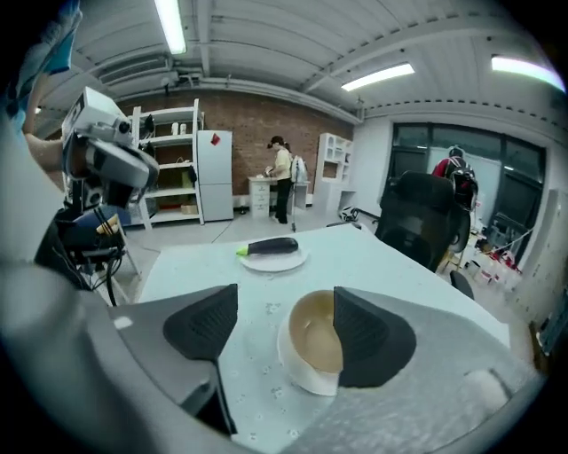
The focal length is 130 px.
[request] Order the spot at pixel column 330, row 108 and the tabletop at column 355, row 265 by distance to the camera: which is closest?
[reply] tabletop at column 355, row 265
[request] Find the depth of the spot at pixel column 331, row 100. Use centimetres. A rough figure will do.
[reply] 251
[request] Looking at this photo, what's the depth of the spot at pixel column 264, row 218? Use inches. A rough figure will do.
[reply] 101
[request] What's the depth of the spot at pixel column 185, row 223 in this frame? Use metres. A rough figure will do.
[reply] 2.02
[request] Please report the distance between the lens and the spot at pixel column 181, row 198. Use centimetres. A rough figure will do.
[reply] 214
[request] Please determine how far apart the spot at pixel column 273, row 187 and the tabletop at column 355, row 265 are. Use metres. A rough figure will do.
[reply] 2.75
